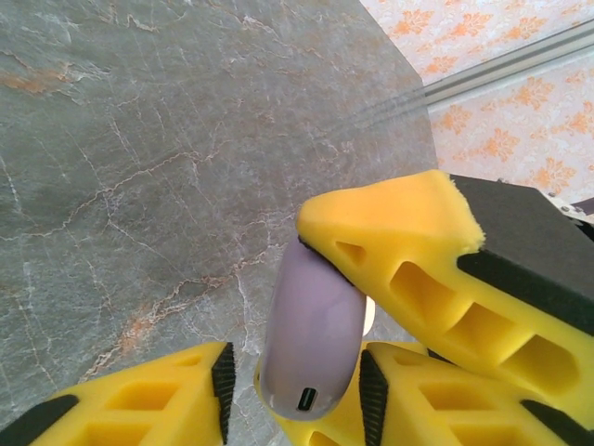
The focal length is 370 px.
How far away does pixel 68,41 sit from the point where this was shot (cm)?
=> 14.3 centimeters
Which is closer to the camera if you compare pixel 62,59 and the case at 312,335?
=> the case at 312,335
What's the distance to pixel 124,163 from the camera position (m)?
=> 0.154 meters
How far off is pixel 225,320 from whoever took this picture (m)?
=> 0.182 meters
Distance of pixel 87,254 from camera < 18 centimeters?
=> yes
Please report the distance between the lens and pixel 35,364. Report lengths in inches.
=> 4.6 inches
